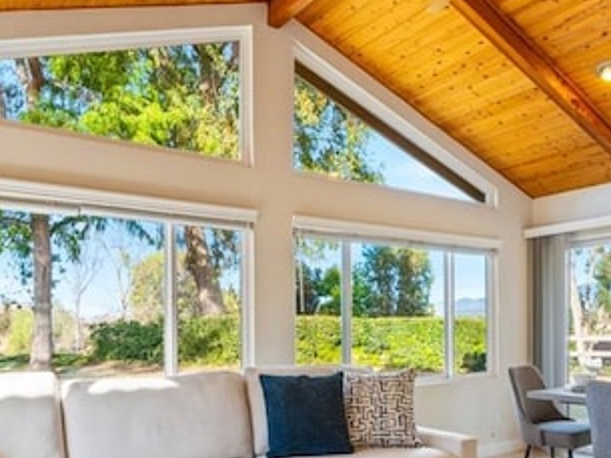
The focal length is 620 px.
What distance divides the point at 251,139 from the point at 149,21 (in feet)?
3.09

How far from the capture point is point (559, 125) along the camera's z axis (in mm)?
4919

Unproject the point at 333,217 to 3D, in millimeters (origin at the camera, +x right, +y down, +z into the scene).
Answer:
(216, -74, 4672)

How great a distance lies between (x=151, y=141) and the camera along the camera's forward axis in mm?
4045

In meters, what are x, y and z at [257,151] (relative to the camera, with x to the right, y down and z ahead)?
(-0.32, -0.52, 4.41)

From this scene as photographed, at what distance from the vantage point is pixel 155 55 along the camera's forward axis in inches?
163

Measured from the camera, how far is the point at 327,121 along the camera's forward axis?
4942 mm

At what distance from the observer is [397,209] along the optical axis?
5.06m

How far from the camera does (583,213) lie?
5.52 m

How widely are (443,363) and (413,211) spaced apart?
52.5 inches

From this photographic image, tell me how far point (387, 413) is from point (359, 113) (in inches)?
106

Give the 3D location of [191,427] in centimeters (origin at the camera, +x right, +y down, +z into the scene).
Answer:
(-56, 99, 302)

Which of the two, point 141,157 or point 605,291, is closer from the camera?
point 141,157

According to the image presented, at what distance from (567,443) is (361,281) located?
6.24 ft

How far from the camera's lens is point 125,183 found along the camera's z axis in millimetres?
3848

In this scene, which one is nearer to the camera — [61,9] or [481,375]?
[61,9]

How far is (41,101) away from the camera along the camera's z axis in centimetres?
373

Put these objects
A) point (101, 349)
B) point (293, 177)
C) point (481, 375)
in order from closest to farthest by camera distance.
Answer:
point (101, 349), point (293, 177), point (481, 375)

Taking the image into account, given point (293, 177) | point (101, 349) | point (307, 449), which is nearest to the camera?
point (307, 449)

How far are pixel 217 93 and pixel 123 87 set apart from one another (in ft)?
2.11

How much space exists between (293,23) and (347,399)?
282 cm

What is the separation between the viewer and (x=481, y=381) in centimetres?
536

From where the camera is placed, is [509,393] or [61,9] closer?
[61,9]
